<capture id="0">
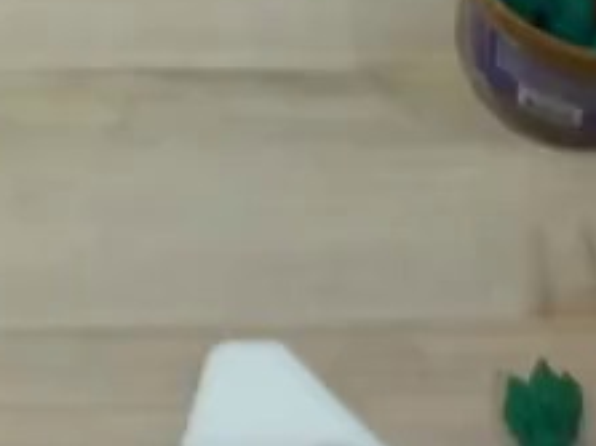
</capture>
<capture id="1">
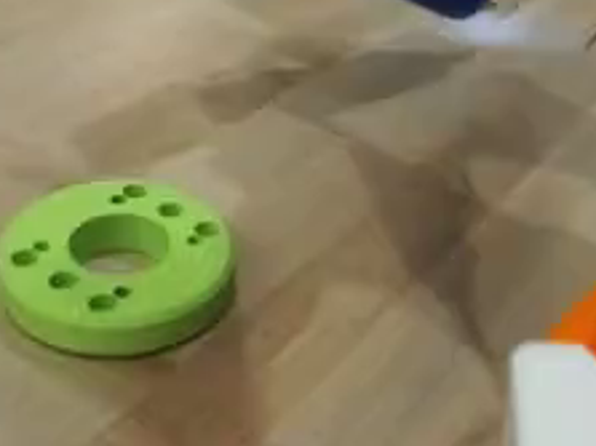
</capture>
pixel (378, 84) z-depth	22.1 in
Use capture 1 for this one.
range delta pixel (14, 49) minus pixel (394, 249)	4.1 in
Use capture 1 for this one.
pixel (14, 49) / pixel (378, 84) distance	7.6 in
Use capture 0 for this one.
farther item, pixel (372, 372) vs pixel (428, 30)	pixel (428, 30)
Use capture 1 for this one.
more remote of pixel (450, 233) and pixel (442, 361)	pixel (450, 233)
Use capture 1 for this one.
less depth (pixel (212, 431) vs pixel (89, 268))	pixel (212, 431)
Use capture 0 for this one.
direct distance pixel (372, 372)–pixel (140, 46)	8.3 in
